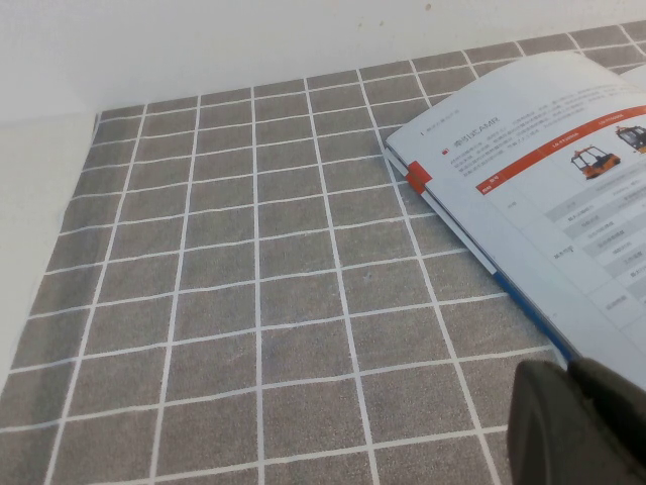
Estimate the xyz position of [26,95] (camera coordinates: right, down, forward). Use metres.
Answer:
(-0.267, -0.135, 0.548)

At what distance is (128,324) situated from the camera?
1.147 ft

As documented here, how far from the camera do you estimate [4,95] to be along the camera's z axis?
1.788 feet

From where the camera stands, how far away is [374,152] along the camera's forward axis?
18.09 inches

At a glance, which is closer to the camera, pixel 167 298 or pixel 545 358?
pixel 545 358

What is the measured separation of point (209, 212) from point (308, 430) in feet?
0.64

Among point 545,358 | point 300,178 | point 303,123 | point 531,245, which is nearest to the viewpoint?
point 545,358

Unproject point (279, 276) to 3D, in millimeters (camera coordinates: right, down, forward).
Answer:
(-27, 19, 365)

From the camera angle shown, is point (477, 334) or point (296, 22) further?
point (296, 22)

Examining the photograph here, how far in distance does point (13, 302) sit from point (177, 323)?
0.373ft

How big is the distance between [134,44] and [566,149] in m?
0.37

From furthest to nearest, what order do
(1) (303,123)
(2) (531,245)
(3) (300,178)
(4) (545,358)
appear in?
(1) (303,123)
(3) (300,178)
(2) (531,245)
(4) (545,358)

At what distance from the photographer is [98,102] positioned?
56.2 cm

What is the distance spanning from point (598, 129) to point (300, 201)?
0.20m

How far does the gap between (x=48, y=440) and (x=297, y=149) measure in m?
0.27

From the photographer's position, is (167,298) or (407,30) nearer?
(167,298)

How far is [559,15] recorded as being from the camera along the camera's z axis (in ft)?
1.84

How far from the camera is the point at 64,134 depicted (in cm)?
53.9

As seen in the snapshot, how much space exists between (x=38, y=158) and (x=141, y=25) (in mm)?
142

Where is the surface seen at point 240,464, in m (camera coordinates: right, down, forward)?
(-0.038, 0.098, 0.273)

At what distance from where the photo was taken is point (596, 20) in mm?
568

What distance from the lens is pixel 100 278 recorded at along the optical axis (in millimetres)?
385

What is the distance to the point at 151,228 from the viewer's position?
0.42 metres
